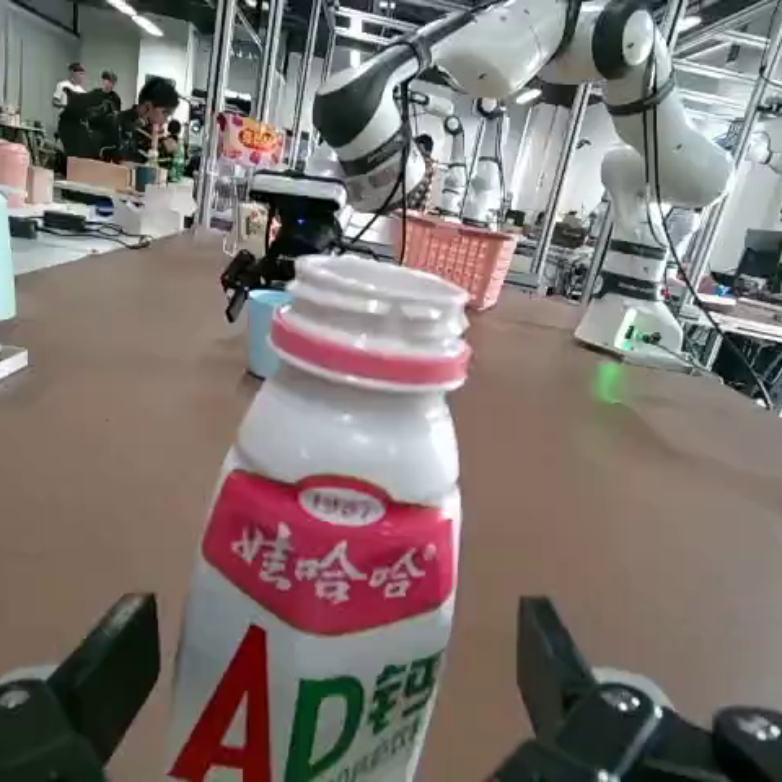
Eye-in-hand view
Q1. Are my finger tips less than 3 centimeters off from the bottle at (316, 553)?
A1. no

